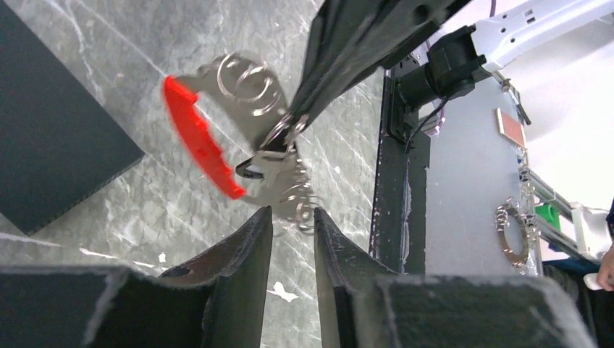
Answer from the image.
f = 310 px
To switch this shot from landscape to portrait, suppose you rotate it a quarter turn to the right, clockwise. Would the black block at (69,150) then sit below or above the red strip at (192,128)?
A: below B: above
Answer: B
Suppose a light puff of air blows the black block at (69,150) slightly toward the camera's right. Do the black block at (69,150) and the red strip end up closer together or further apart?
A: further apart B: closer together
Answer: B
